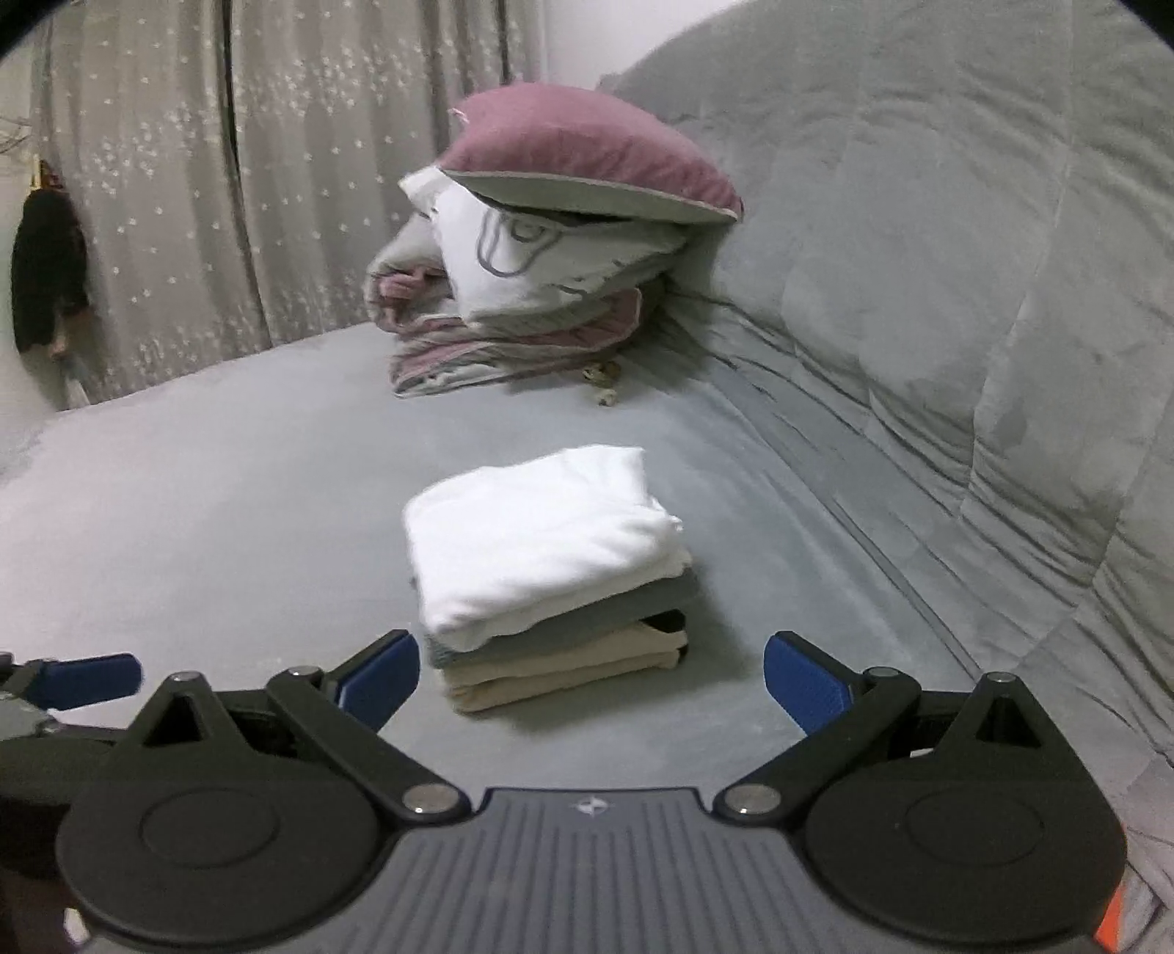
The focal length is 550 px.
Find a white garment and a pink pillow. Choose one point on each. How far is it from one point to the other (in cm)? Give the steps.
White garment: pixel (507, 548), depth ≈ 36.1 cm
Pink pillow: pixel (536, 144), depth ≈ 57.0 cm
Difference across the image ≈ 48.7 cm
Depth difference = 57.0 - 36.1 = 20.9 cm
Straight-line distance = √(difference across the image² + depth difference²) = √(48.7² + 20.9²) = 53.0 cm
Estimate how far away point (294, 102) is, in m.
1.650
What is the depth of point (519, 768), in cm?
35.8
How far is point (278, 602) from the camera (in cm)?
50.9
